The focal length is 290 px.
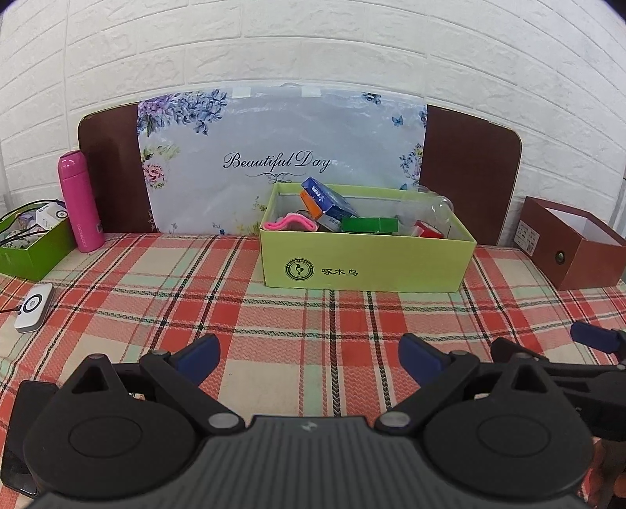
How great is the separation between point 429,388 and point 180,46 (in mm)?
535

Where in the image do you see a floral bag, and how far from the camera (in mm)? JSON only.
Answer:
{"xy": [274, 165], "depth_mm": 442}

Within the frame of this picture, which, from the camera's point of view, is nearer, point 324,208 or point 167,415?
point 167,415

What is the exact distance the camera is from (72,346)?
0.863 feet

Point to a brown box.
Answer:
(571, 247)

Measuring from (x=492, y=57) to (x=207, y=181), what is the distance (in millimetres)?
555

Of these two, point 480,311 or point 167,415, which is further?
point 480,311

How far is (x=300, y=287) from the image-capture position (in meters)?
0.378

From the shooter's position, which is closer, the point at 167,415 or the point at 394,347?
the point at 167,415

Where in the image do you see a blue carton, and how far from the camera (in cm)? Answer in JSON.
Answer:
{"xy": [327, 198], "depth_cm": 37.3}

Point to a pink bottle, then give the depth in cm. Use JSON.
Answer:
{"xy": [80, 202], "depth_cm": 40.4}

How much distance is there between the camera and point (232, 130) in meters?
0.409

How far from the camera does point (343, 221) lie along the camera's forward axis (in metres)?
0.386

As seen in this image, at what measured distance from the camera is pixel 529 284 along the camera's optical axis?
15.48 inches

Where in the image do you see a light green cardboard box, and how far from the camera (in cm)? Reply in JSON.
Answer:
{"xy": [368, 266], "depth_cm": 35.4}

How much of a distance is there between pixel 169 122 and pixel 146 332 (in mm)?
328

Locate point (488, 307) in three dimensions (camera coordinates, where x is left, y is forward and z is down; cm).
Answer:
(-25.7, 35.7, 6.2)

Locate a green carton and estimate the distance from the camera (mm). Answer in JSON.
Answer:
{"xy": [370, 225], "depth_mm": 372}

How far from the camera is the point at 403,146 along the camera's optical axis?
0.420 meters

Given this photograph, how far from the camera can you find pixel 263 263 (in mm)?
359

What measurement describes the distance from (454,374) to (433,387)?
1.1cm

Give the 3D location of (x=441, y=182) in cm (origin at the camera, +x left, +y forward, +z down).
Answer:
(-22.8, 45.0, -14.1)

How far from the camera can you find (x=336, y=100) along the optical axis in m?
0.385
